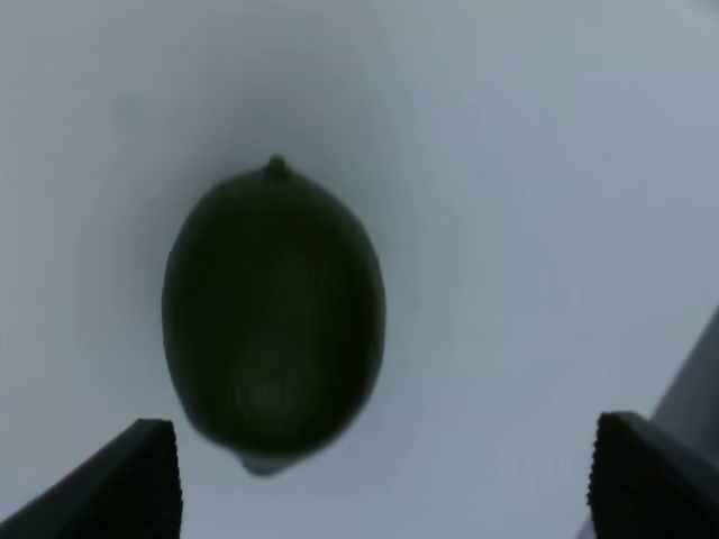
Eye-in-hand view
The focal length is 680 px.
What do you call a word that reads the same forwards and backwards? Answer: A palindrome
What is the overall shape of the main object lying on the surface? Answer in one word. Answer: Oval
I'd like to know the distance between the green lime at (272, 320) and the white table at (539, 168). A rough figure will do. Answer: Approximately 11 centimetres
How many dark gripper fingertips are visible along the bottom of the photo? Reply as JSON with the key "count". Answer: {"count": 2}
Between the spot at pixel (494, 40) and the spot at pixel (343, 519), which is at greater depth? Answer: The spot at pixel (343, 519)
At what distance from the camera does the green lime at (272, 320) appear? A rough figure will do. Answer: Approximately 15 centimetres
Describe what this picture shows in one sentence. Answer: A dark green, lime-like fruit rests on a plain pale surface, with dark gripper fingers showing at the lower corners.
